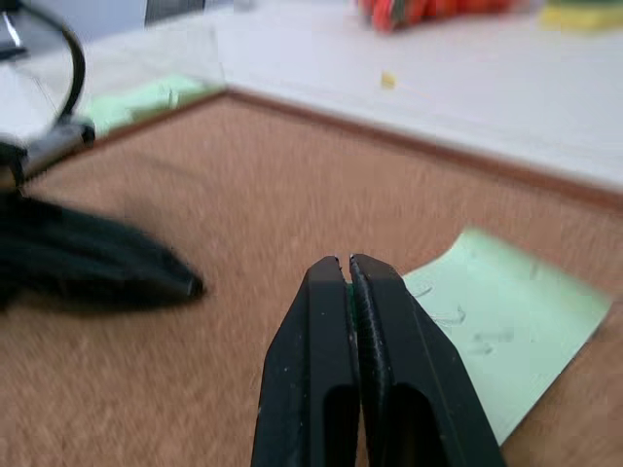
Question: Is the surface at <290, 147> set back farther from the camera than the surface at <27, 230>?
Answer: yes

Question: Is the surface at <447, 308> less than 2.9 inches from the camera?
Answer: no

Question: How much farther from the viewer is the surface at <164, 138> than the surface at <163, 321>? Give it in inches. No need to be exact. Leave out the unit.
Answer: 5

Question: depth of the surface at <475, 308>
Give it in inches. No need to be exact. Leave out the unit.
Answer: 5

